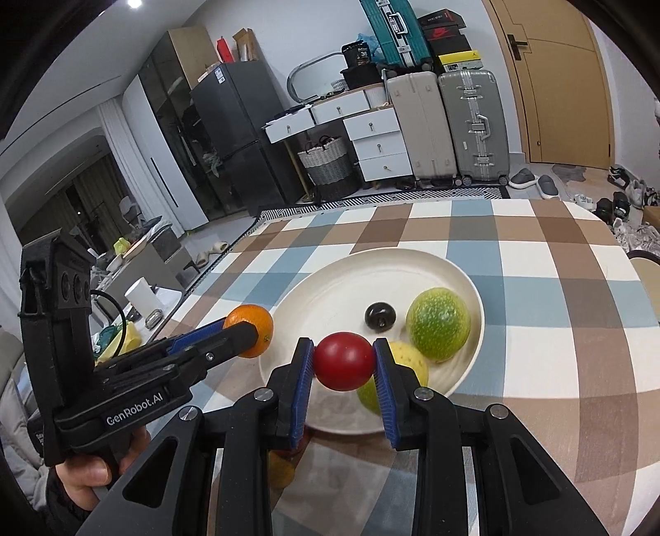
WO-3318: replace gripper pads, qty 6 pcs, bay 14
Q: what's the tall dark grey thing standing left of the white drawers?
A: A refrigerator
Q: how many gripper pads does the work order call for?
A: 6 pcs
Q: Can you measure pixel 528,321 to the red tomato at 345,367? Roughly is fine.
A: About 19 centimeters apart.
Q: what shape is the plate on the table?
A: The plate is round.
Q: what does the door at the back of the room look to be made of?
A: Wood, by the look of it
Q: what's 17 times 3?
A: 17 times 3 is 51.
